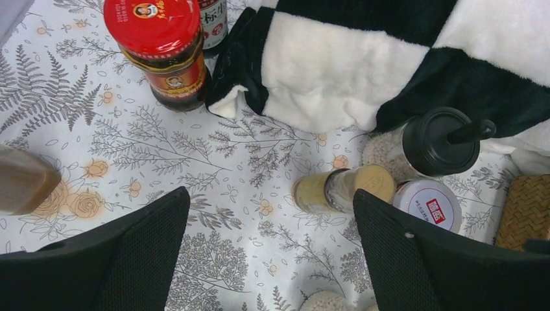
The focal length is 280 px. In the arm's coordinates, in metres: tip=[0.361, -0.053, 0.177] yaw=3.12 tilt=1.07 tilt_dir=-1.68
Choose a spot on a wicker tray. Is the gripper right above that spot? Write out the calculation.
Wicker tray: pixel (526, 217)
Where the gripper would land: (249, 202)
Offset right in the picture ~ 0.318 m
Offset up in the picture ~ -0.017 m
Picture right, in the arm's axes = (cos(yaw), sin(yaw)) = (cos(3.12), sin(3.12)) = (-1.000, 0.022)
Picture up, in the arm's axes = (-sin(yaw), cos(yaw)) = (-0.022, -1.000)
Move = offset right * picture right + offset up * picture up = 0.318 * (-1.000, 0.022) + (-0.017) * (-0.022, -1.000) = (-0.318, 0.024) m
Goal = tip + move = (0.361, -0.053) + (-0.318, 0.024) = (0.043, -0.029) m
Distance to move = sqrt((-0.318)**2 + 0.024**2) = 0.319 m
Lined up (within 0.02 m)? 0.319 >= 0.02, so no
